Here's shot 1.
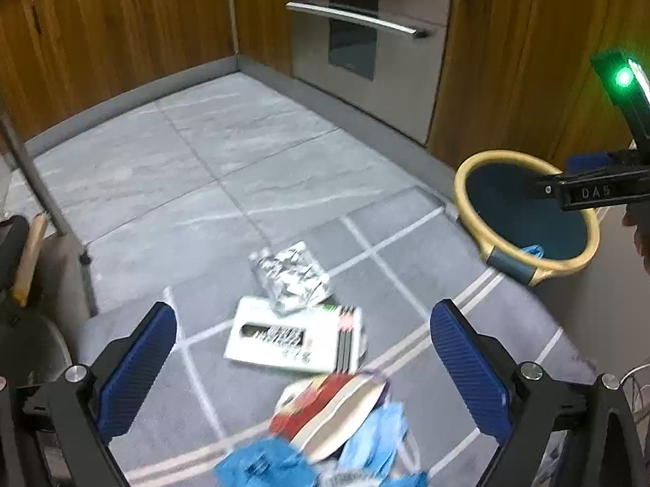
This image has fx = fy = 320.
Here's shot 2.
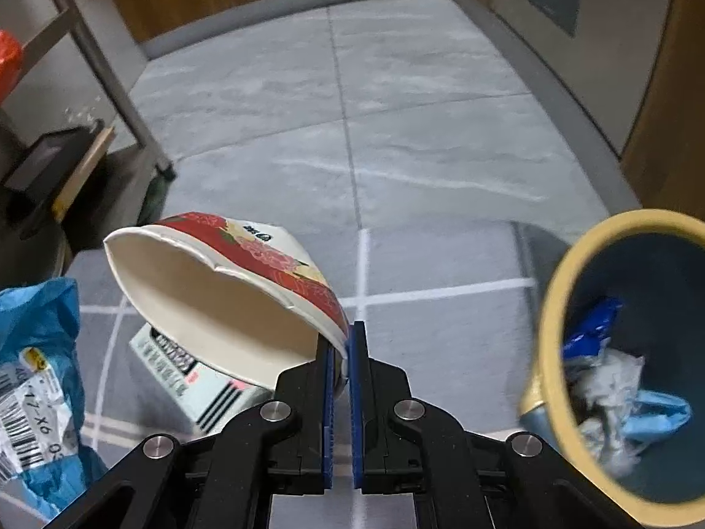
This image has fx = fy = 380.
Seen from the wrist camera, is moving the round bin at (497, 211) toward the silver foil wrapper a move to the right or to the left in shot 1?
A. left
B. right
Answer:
A.
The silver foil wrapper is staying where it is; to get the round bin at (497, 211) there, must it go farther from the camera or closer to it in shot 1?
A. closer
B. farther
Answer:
A.
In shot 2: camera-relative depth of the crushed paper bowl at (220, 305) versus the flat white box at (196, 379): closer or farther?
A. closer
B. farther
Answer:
A.
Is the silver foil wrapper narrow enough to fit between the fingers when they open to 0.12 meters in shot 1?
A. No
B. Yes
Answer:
B.
